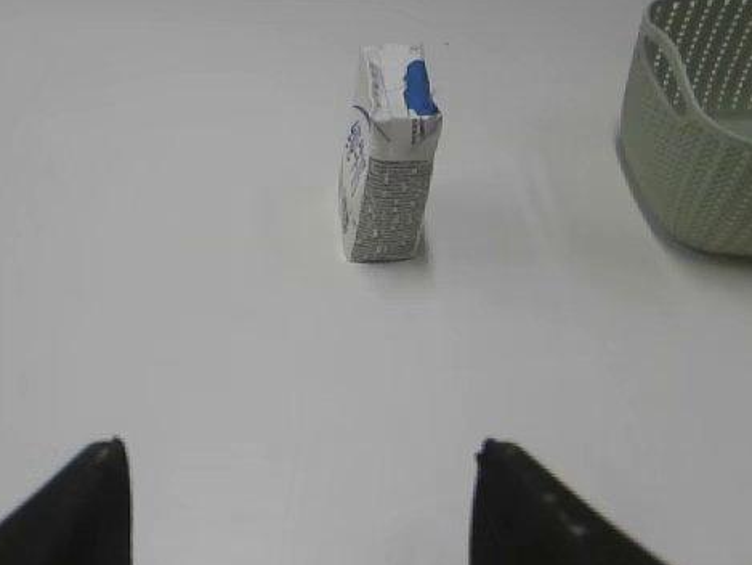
<question>Is the basket at [704, 178] inside 30 in of the manipulator's finger tips? Answer yes or no.</question>
<answer>Yes.</answer>
